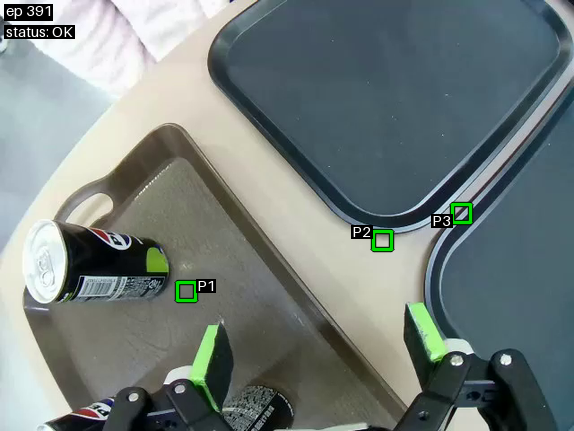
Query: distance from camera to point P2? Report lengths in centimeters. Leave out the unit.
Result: 23.8
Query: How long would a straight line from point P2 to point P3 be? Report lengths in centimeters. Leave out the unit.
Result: 6.7
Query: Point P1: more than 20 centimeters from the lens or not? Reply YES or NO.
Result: YES
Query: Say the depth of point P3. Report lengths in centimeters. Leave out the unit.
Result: 22.8
